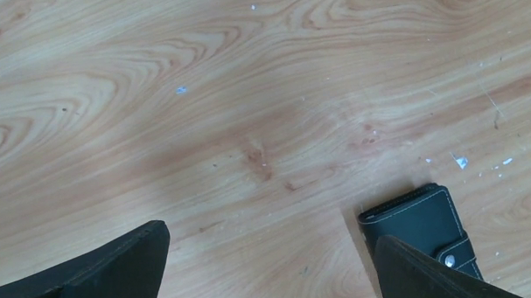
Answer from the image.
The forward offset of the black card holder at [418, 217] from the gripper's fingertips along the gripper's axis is 8 centimeters.
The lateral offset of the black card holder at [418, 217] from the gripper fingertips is 11 centimeters right.
